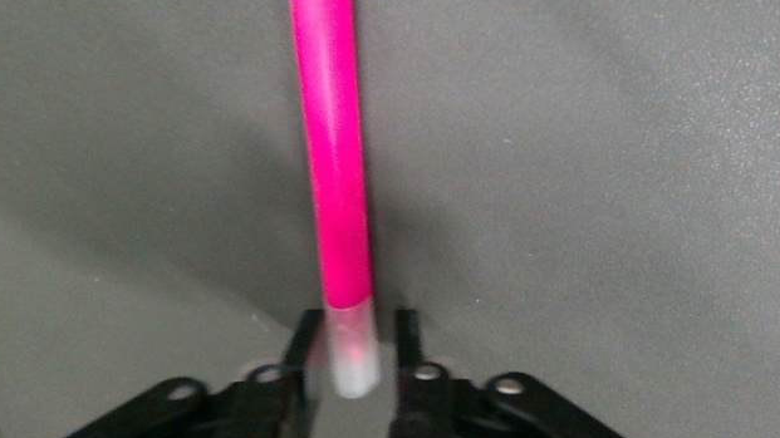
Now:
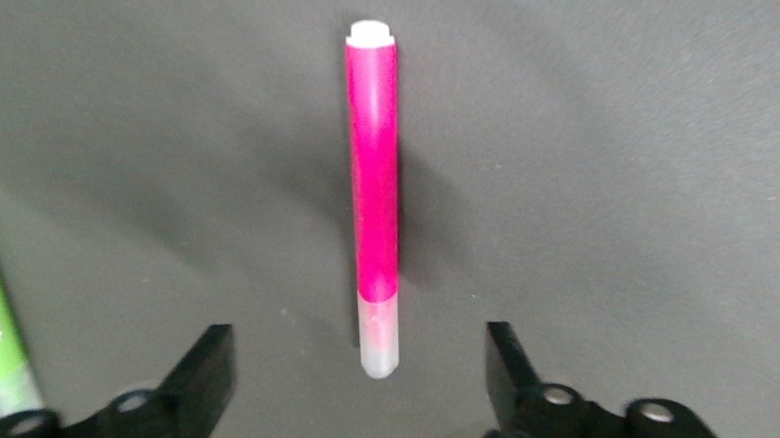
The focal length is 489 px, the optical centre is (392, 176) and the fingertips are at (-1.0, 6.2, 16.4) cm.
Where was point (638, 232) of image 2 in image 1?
[679, 223]
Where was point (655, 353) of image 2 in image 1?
[698, 371]
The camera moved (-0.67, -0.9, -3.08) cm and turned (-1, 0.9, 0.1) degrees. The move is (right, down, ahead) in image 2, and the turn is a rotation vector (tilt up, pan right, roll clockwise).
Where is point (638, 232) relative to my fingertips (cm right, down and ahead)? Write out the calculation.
In image 1: (679, 223)
Lens distortion: small
With the camera's turn undone = (679, 223) rotated by (1, -0.9, -0.1) degrees = (668, 214)
Shift in x = 668 - 638 = 30 px
Pixels from centre = 668 - 392 = 276 px
Depth = (focal length * move right - pixels from centre * move ahead) / shift = (489 * (-0.67) - 276 * (-3.08)) / 30 = (-327.63 - (-850.08)) / 30 = 522.45 / 30 = 17.4 cm
Right of the camera = (x - centre x) * depth / focal length = (638 - 392) * 17.4 / 489 = 8.8 cm
Down from the camera = (y - centre y) * depth / focal length = (232 - 176) * 17.4 / 489 = 2.0 cm
Offset = (right, down, depth) - fingertips = (8.8, 2.0, 17.4) - (-1.0, 6.2, 16.4) = (9.8, -4.2, 1.0) cm
Would the fingertips close on that exact spot? no
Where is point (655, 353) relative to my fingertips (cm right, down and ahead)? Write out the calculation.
In image 1: (698, 371)
Lens distortion: small
With the camera's turn undone = (698, 371) rotated by (1, -0.9, -0.1) degrees = (686, 359)
Shift in x = 686 - 655 = 31 px
Pixels from centre = 686 - 392 = 294 px
Depth = (focal length * move right - pixels from centre * move ahead) / shift = (489 * (-0.67) - 294 * (-3.08)) / 31 = (-327.63 - (-905.52)) / 31 = 577.89 / 31 = 18.6 cm
Right of the camera = (x - centre x) * depth / focal length = (655 - 392) * 18.6 / 489 = 10.0 cm
Down from the camera = (y - centre y) * depth / focal length = (353 - 176) * 18.6 / 489 = 6.7 cm
Offset = (right, down, depth) - fingertips = (10.0, 6.7, 18.6) - (-1.0, 6.2, 16.4) = (11.0, 0.5, 2.2) cm
Would the fingertips close on that exact spot? no
